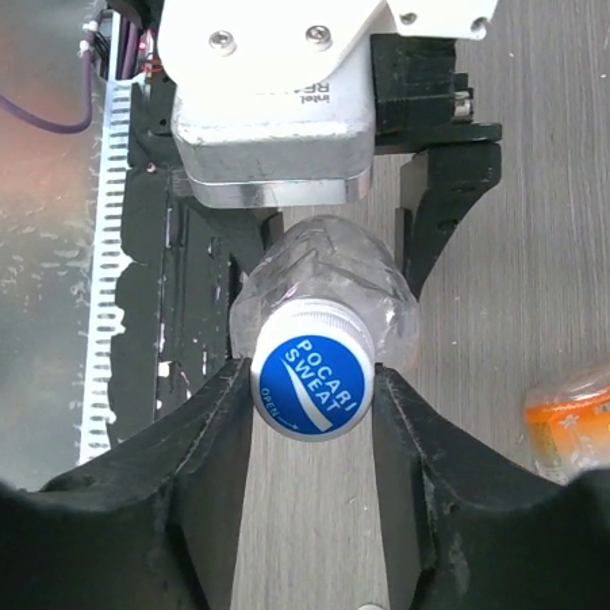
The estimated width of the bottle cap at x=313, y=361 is 2.8 cm.
